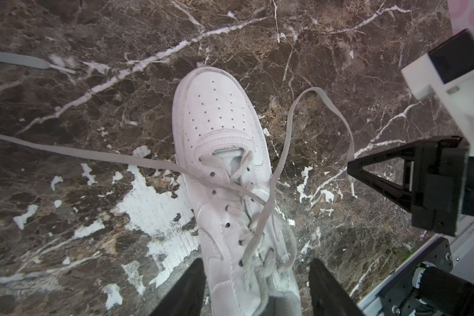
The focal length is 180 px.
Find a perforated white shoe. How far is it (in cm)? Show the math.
Location: (221, 149)
Edge pixels: (194, 210), (270, 192)
Span in pixels = sqrt((270 - 194)**2 + (210 - 192)**2) = 78 px
Actual span ~ 6.9 cm
Distance = focal length * actual span / span in pixels = 180 * 6.9 / 78 = 15.9 cm
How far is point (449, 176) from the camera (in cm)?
13.7
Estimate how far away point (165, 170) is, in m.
0.20
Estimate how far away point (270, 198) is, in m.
0.14
